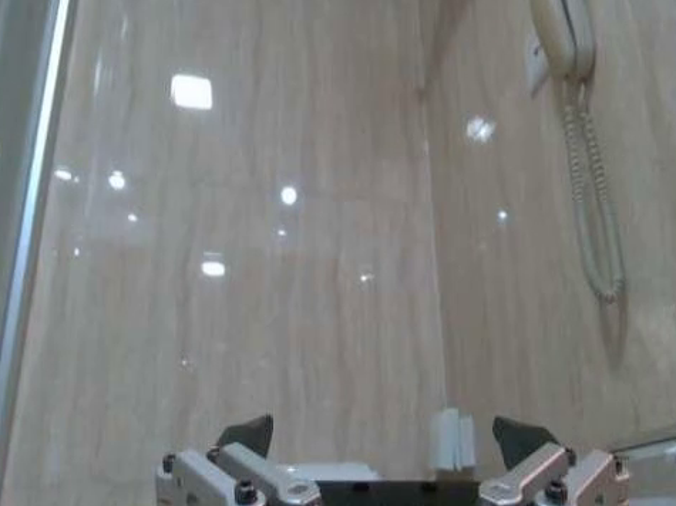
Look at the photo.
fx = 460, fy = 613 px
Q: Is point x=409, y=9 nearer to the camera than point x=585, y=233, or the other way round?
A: point x=585, y=233
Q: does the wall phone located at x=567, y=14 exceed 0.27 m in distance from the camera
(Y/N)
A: Y.
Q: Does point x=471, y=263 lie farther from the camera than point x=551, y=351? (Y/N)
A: Y.
